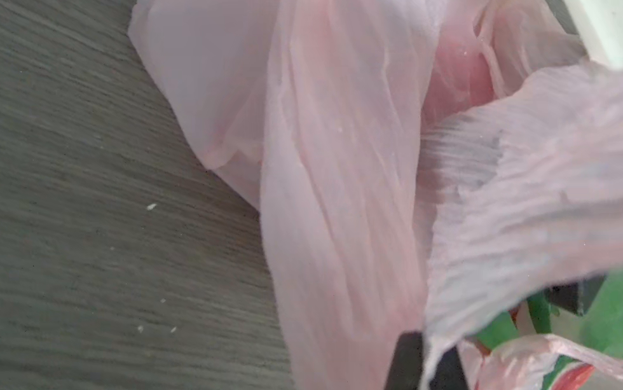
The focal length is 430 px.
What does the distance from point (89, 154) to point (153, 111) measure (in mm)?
28

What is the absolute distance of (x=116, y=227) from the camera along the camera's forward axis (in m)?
0.190

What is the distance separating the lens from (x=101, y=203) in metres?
0.189

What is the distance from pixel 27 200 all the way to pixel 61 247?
1.9 cm

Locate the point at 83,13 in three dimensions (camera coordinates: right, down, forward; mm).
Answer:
(-94, -74, 199)

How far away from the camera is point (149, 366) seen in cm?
18.6

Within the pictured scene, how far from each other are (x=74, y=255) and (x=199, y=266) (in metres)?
0.042

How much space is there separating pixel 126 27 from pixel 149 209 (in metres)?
0.077

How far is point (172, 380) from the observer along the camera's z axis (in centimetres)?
18.8

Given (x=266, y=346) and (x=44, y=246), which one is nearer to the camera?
(x=44, y=246)

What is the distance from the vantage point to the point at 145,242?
0.193 m

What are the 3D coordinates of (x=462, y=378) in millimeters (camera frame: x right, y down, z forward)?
(29, 33, 83)

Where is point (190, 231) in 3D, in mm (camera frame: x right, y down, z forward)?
(-48, 12, 200)

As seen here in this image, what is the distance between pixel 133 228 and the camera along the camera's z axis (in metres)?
0.192

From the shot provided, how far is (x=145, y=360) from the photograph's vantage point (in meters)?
0.186

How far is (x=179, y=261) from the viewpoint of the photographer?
0.196 meters

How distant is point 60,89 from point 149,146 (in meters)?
0.037

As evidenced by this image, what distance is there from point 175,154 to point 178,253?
3.9cm

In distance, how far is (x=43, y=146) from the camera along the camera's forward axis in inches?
7.28
